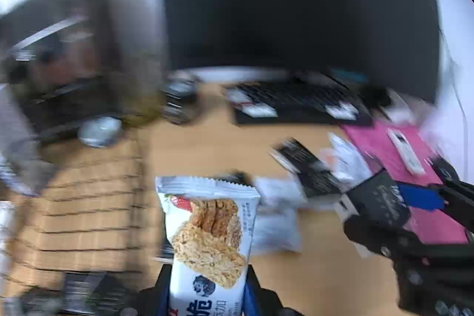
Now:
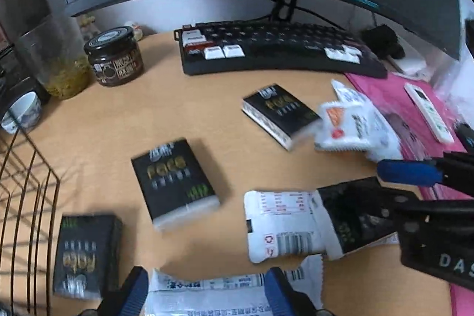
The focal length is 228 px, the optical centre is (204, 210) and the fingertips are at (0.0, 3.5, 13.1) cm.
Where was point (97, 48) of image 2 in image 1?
[177, 98]
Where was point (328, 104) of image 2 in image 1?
[326, 151]
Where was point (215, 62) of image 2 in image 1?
[253, 118]
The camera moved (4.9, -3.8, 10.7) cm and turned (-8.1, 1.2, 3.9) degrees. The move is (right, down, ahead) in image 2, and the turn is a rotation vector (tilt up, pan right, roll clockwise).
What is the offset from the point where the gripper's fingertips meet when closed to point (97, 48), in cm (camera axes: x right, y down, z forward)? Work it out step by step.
In image 1: (177, 98)
Lens distortion: too large to triangulate
Depth by eye ≈ 18.8 cm
Right of the camera ≈ -12.2 cm
Down from the camera ≈ -18.5 cm
From the fingertips = (right, down, depth) − fingertips = (-12.2, -18.5, 18.8) − (0.0, 3.5, 13.1) = (-12.2, -22.0, 5.7) cm
Is that point where the fingertips would close? no
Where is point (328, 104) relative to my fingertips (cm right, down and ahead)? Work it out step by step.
In image 1: (326, 151)
Lens distortion: too large to triangulate
Depth by eye ≈ 18.8 cm
Right of the camera ≈ 12.5 cm
Down from the camera ≈ -10.9 cm
From the fingertips = (right, down, depth) − fingertips = (12.5, -10.9, 18.8) − (0.0, 3.5, 13.1) = (12.5, -14.4, 5.7) cm
Is that point where the fingertips would close? no
